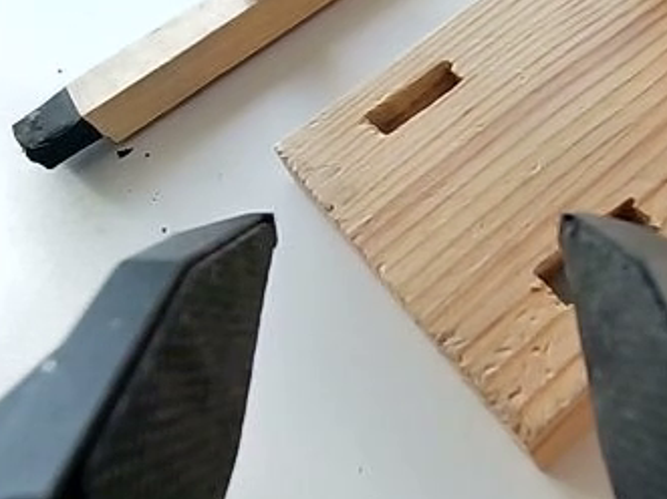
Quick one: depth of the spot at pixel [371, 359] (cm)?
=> 19 cm
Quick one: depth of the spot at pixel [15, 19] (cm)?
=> 38 cm
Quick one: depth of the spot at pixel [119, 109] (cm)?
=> 28 cm
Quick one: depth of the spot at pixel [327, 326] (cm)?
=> 20 cm
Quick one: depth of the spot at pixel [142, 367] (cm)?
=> 7 cm
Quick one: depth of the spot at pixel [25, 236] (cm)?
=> 28 cm
